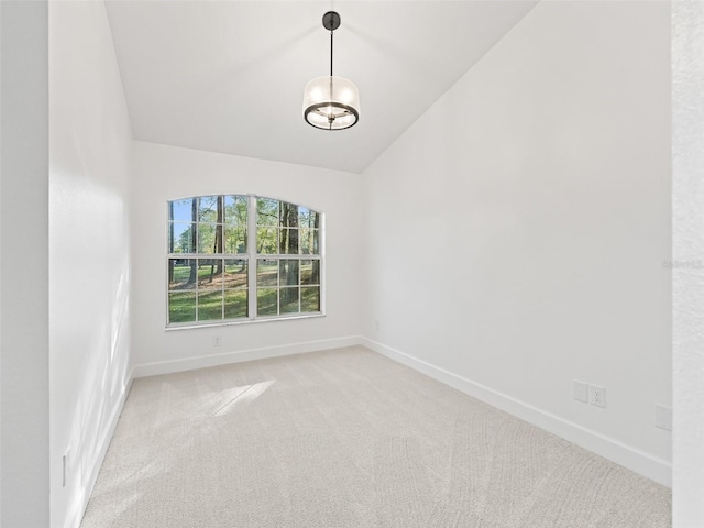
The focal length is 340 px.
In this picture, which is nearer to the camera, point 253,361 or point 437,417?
point 437,417

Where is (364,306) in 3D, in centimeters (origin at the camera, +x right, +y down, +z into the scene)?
(18, 59, 475)

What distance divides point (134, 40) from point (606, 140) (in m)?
3.30

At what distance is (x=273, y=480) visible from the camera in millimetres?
1904

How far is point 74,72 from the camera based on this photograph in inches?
61.8

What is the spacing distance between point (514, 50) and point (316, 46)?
5.10 ft

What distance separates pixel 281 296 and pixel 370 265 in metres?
1.24

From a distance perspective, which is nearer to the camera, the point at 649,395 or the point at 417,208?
the point at 649,395

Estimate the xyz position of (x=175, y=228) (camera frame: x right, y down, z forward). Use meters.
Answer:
(-1.98, -0.40, 3.85)

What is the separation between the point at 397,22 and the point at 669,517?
3411mm

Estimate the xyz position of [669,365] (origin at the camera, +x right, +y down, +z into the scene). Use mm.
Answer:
(1784, 572, 1931)

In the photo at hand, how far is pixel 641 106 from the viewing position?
1972mm

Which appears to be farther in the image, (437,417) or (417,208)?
(417,208)

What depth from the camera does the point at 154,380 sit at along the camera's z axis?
3.45 metres

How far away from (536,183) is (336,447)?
7.61 feet

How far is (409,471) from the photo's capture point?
77.7 inches

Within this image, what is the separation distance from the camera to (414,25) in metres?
2.63

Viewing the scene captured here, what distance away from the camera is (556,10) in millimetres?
2381

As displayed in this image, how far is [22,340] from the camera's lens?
47.6 inches

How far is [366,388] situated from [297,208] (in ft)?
8.14

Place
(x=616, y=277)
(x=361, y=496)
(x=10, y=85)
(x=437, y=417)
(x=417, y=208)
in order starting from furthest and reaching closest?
(x=417, y=208), (x=437, y=417), (x=616, y=277), (x=361, y=496), (x=10, y=85)

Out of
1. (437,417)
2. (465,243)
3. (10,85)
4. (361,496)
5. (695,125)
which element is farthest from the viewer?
(465,243)

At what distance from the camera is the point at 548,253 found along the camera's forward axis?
2455 mm
